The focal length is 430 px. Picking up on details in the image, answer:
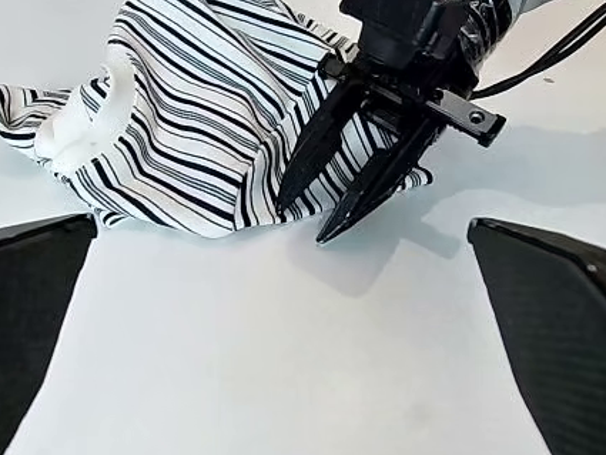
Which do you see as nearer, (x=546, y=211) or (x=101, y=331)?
(x=101, y=331)

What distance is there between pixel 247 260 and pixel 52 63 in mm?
266

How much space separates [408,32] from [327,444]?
170 mm

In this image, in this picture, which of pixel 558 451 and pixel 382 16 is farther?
pixel 382 16

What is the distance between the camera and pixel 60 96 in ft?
0.995

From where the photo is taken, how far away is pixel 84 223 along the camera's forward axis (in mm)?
94

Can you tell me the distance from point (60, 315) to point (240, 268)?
0.433 ft

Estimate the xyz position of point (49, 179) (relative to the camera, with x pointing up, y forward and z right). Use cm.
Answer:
(2.8, 25.0, -14.8)

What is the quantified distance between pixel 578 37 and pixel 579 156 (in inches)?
3.14

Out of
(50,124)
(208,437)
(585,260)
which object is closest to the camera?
(585,260)

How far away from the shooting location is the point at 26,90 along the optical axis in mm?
298

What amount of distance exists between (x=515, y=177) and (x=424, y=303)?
0.127 metres

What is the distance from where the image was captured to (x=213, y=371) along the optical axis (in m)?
0.179

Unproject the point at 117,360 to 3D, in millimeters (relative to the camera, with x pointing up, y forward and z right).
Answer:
(-54, 179, -76)

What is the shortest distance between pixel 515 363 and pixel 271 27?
0.963 feet

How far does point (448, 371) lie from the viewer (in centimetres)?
18.8

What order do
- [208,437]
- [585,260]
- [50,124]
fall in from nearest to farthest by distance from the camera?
[585,260], [208,437], [50,124]

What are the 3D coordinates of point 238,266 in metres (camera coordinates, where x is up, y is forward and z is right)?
(-0.019, 0.217, -0.032)

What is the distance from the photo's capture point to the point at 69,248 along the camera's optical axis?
88 mm

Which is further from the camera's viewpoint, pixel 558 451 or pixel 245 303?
pixel 245 303

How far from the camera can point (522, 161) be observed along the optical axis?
0.965ft

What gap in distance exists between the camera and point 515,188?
0.900 ft

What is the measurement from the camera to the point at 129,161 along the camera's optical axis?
250 mm
